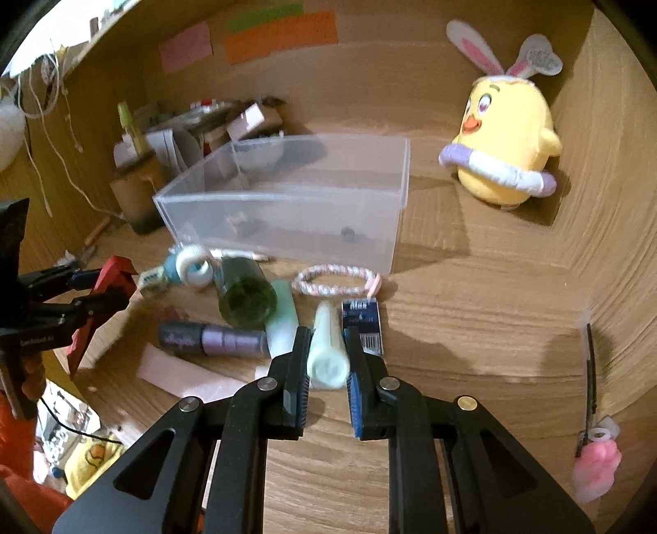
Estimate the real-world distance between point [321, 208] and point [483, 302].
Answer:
15 centimetres
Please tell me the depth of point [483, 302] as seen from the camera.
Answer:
18 centimetres
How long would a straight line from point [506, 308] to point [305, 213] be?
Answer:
19 centimetres
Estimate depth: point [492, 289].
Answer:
19 centimetres
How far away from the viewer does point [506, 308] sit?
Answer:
17 centimetres
